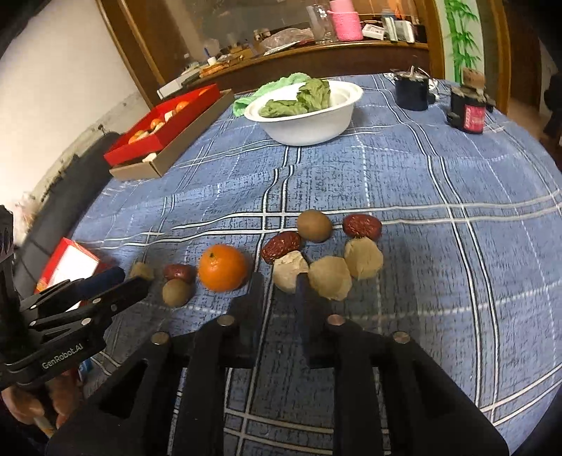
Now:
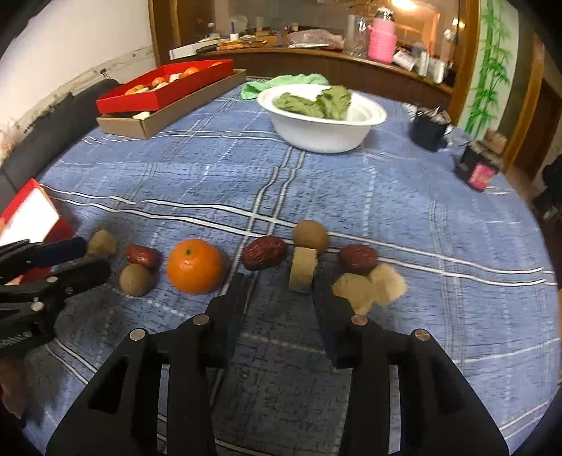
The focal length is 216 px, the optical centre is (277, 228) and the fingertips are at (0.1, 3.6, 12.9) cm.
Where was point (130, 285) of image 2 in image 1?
[172, 298]
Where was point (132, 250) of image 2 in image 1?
[168, 270]
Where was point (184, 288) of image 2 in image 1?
[217, 289]
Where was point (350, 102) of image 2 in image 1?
[329, 89]
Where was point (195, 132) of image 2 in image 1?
[202, 159]
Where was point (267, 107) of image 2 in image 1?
[254, 119]
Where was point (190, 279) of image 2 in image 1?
[219, 279]
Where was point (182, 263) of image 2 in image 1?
[209, 267]
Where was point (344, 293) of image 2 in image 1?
[355, 263]
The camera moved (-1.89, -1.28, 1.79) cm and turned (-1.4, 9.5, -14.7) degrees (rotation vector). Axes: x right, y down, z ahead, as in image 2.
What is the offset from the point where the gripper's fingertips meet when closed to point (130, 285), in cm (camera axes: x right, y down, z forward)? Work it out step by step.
In image 1: (172, 298)
Lens distortion: too large to triangulate
Depth ≈ 11.3 cm
Right of the camera ≈ -9.6 cm
Down from the camera ≈ 3.7 cm
From the fingertips = (right, down, depth) - fingertips = (-9.6, 3.7, 11.3) - (0.1, 3.6, 12.9) = (-9.7, 0.1, -1.6) cm
Would closing now pinch that exact spot? no
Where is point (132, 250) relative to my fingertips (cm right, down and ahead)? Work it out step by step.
In image 1: (168, 270)
Lens distortion: too large to triangulate
Depth ≈ 13.2 cm
Right of the camera ≈ -10.7 cm
Down from the camera ≈ 1.6 cm
From the fingertips = (right, down, depth) - fingertips = (-10.7, 1.6, 13.2) - (0.1, 3.6, 12.9) = (-10.8, -2.0, 0.3) cm
Would closing now pinch that exact spot? no
